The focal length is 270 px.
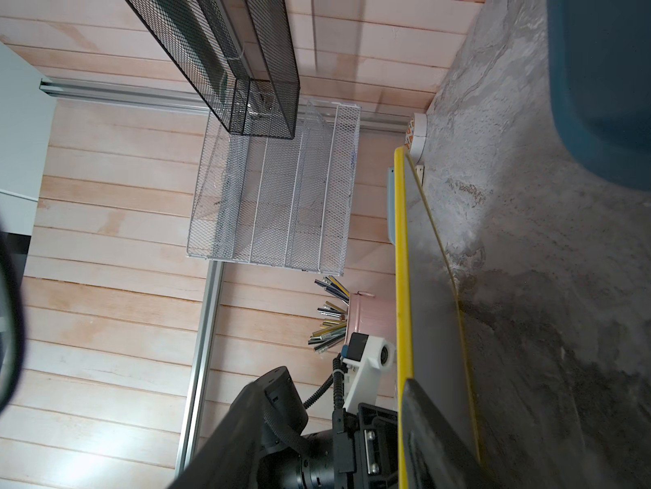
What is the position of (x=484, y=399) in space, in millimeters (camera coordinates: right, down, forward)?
(143, 130, 243)

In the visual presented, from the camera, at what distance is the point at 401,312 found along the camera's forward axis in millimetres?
105

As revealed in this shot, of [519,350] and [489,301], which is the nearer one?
[519,350]

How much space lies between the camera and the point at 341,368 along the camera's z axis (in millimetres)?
302

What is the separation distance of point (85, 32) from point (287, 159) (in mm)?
421

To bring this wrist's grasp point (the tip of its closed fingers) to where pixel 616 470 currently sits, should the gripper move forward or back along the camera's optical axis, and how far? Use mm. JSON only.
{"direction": "forward", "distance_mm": 31}

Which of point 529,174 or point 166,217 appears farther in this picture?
point 166,217

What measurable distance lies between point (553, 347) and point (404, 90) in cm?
48.9

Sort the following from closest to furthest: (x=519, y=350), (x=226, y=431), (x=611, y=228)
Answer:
(x=226, y=431) < (x=611, y=228) < (x=519, y=350)

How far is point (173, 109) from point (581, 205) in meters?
0.792

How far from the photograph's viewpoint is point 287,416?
27.6 cm

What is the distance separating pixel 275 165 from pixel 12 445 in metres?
0.869

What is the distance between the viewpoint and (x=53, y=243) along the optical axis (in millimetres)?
697

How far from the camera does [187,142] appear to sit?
2.276 ft

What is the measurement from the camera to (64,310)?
68.2 centimetres

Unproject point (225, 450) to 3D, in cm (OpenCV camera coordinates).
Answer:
(-2.4, 4.6, 6.6)

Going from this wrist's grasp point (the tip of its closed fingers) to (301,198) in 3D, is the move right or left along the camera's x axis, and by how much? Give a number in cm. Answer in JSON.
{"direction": "left", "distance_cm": 5.4}

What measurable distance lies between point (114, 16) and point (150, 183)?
0.320 meters

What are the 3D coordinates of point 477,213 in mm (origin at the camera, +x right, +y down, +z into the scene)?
(165, -31, 291)

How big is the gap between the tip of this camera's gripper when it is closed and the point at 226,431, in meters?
0.038

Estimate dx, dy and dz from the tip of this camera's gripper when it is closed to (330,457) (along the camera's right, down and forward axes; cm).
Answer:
(0.1, 13.0, 15.4)

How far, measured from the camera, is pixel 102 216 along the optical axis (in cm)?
69.4

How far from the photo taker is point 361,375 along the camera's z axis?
27.2cm

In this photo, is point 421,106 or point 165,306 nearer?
point 421,106

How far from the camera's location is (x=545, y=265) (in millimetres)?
183

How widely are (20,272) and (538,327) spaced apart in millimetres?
1031

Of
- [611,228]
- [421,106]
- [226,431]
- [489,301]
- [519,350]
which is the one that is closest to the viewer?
[226,431]
